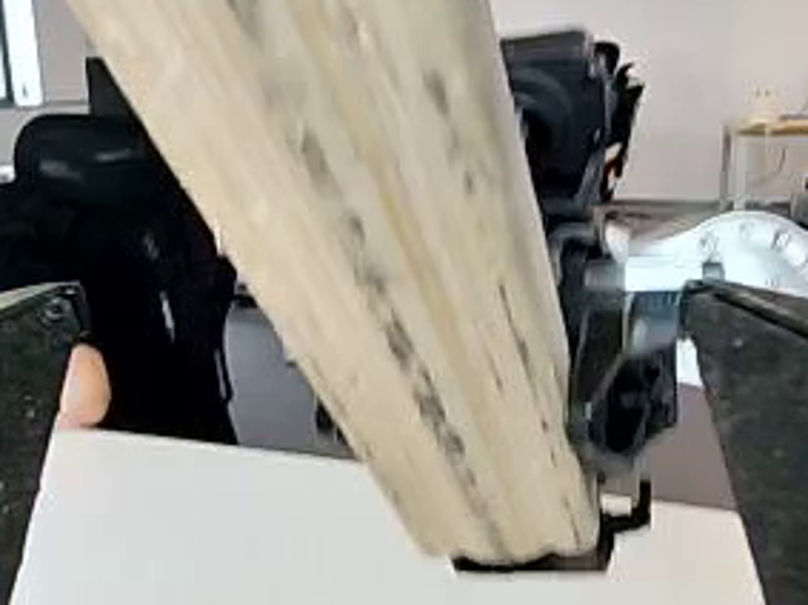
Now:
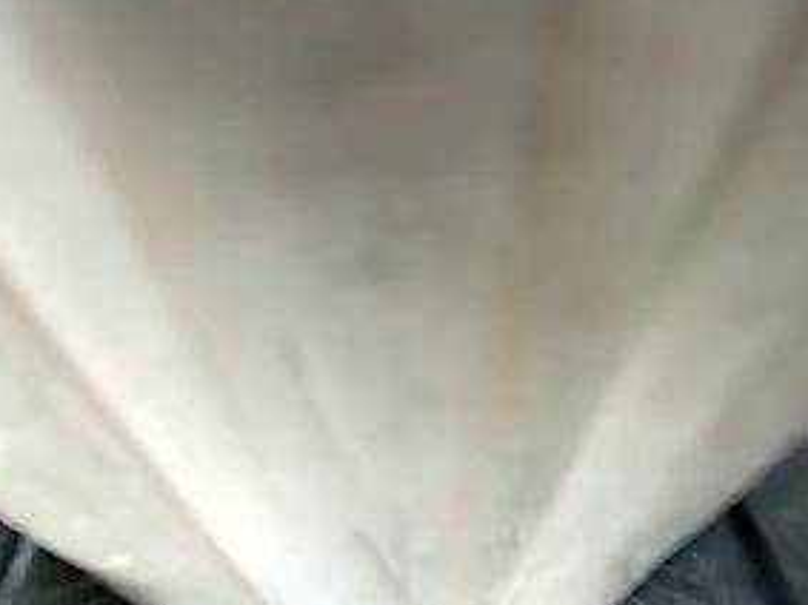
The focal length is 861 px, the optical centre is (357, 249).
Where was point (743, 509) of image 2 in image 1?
on the gripper
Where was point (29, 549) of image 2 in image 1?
moved
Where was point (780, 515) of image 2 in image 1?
on the gripper
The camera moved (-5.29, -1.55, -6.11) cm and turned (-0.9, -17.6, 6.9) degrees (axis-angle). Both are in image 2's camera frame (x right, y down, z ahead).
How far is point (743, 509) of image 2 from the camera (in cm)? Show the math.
Same point in image 1: it moves with the camera, so can't triangulate
Estimated depth ≈ 6.0 cm
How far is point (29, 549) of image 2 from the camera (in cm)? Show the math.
Same point in image 1: it moved, so can't triangulate
Estimated depth ≈ 6.0 cm
